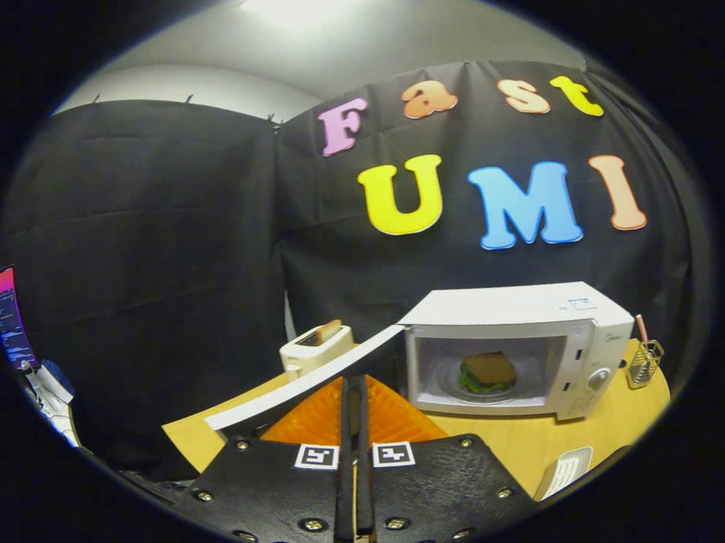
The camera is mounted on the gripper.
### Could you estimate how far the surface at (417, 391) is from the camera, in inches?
Estimated at 16.2 inches.

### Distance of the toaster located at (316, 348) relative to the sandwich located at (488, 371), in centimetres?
It comes to 39.6 centimetres.

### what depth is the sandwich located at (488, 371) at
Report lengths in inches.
Looks like 17.0 inches.

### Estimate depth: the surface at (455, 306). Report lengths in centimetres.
Estimated at 45.4 centimetres.

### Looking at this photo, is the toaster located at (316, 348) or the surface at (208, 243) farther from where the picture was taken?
The surface at (208, 243), by depth.

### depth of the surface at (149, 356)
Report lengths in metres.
Somewhere near 0.586 metres.

